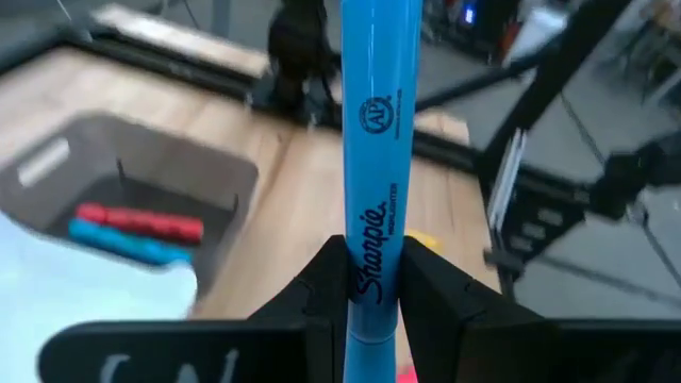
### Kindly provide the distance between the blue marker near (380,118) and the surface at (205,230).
The 3D distance between the blue marker near (380,118) and the surface at (205,230) comes to 36.0 centimeters.

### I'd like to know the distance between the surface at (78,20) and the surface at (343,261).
The distance from the surface at (78,20) to the surface at (343,261) is 73.2 centimeters.

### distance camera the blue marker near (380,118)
The blue marker near (380,118) appears at a camera distance of 7.9 centimeters.

